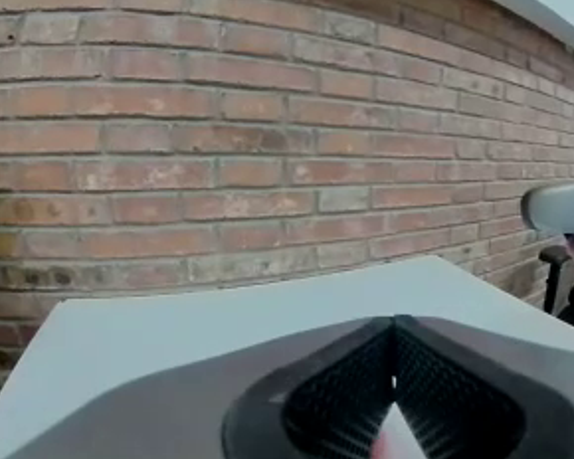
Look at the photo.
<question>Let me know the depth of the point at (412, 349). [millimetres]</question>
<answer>93 millimetres</answer>
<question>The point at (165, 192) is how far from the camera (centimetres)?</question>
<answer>49 centimetres</answer>
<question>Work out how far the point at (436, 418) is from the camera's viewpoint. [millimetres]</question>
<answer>83 millimetres</answer>
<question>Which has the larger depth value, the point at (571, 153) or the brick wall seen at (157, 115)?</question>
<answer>the point at (571, 153)</answer>
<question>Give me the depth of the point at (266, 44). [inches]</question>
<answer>18 inches</answer>
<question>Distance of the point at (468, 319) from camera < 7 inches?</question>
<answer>no</answer>
